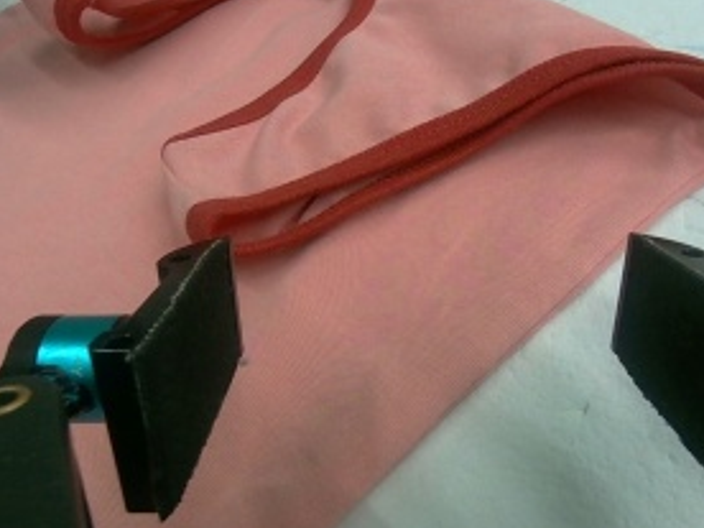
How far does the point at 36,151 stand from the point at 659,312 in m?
0.208

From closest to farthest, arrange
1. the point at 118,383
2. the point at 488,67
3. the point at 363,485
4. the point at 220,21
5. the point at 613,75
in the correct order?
the point at 118,383 → the point at 363,485 → the point at 613,75 → the point at 488,67 → the point at 220,21

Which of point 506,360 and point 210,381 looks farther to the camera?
point 506,360

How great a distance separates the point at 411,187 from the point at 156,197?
7.9 cm

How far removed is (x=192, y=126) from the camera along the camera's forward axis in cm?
19.6

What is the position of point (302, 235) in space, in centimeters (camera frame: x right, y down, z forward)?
(-1.3, -0.8, 15.2)

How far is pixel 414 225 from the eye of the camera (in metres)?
0.151

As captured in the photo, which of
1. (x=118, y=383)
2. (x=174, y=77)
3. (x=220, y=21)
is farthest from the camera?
(x=220, y=21)

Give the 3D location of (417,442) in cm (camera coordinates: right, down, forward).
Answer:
(1.4, 3.7, 11.4)

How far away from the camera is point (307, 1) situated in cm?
24.5

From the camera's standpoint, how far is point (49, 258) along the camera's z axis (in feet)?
0.545

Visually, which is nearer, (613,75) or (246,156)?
(613,75)

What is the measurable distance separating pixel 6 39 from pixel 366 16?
186 millimetres

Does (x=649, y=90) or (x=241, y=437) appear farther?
(x=649, y=90)

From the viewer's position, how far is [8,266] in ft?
0.550

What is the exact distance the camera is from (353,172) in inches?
6.10

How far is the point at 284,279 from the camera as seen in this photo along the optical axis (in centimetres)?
14.4

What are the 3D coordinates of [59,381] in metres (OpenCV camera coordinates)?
(-0.036, 0.015, 0.070)

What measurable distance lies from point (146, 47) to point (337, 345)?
0.592 feet

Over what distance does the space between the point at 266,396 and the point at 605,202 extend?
10.0 centimetres

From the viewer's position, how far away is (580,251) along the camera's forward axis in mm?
137

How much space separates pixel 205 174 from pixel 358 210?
52 millimetres

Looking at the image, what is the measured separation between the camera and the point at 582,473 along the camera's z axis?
0.105 m
